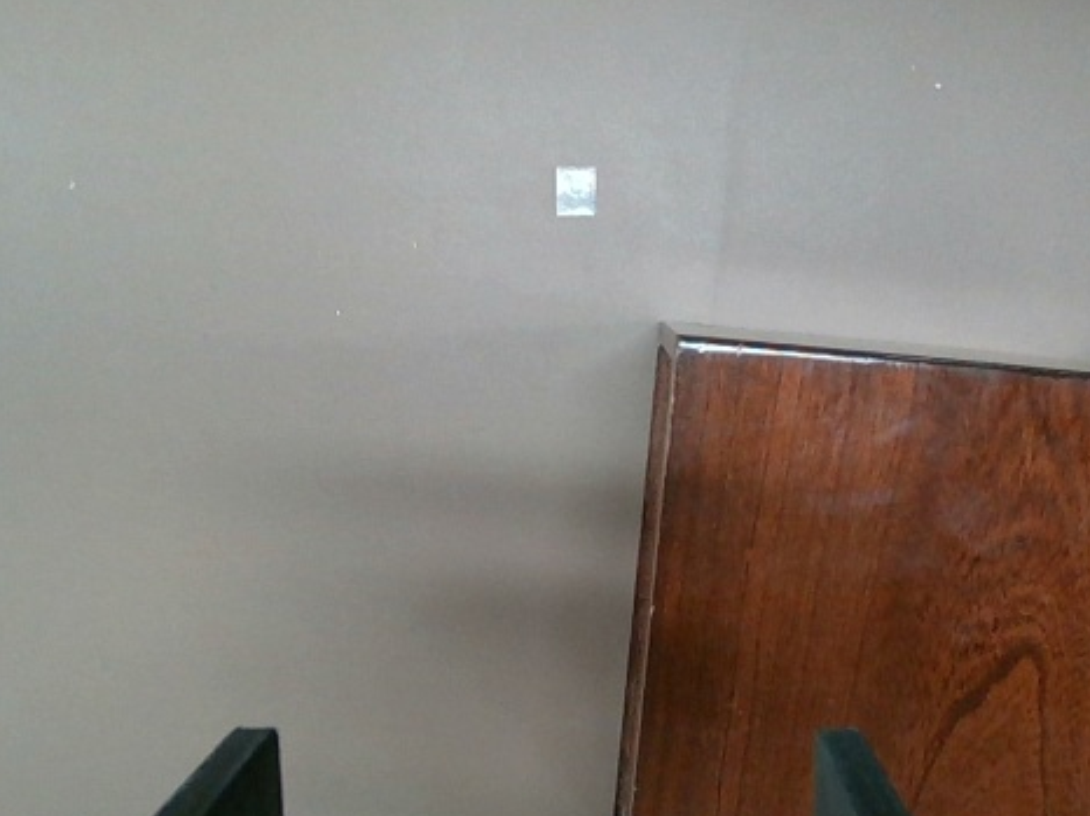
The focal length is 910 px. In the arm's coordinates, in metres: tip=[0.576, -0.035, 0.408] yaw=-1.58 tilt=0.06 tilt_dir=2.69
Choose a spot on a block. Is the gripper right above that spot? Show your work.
Block: pixel (1004, 569)
Where the gripper would land: (605, 414)
Gap right in the picture ≈ 0.168 m
Gap up in the picture ≈ -0.035 m
Picture right, in the arm's axes = (cos(yaw), sin(yaw)) = (cos(-1.58), sin(-1.58)) = (-0.009, -1.000)
Picture up, in the arm's axes = (-sin(yaw), cos(yaw)) = (1.000, -0.009)
Move = gap right × picture right + gap up × picture up = 0.168 × (-0.009, -1.000) + (-0.035) × (1.000, -0.009) = (-0.037, -0.168) m
Goal = tip + move = (0.576, -0.035) + (-0.037, -0.168) = (0.539, -0.203) m
Length of the move = √((-0.037)² + (-0.168)²) = 0.172 m
Lined up (within 0.02 m)? 0.172 ≥ 0.02, so no
